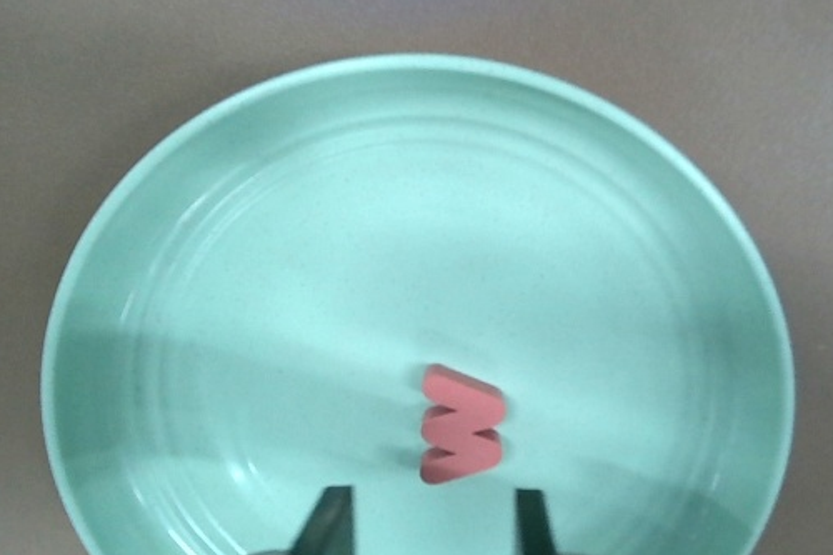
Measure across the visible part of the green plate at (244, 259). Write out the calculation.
Actual size ~ 19.2 cm
Opposite edges: (68, 515), (744, 230)
Apparent size = sqrt((744 - 68)**2 + (515 - 230)**2) = 734 px
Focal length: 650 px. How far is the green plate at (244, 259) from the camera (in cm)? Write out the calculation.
Depth = focal length * actual size / apparent size = 650 * 19.2 / 734 = 17.0 cm
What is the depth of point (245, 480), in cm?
19.6
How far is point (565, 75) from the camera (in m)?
0.171
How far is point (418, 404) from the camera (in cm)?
19.2
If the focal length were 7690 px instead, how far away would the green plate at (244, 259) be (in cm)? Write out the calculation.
Depth = focal length * actual size / apparent size = 7690 * 19.2 / 734 = 201.2 cm
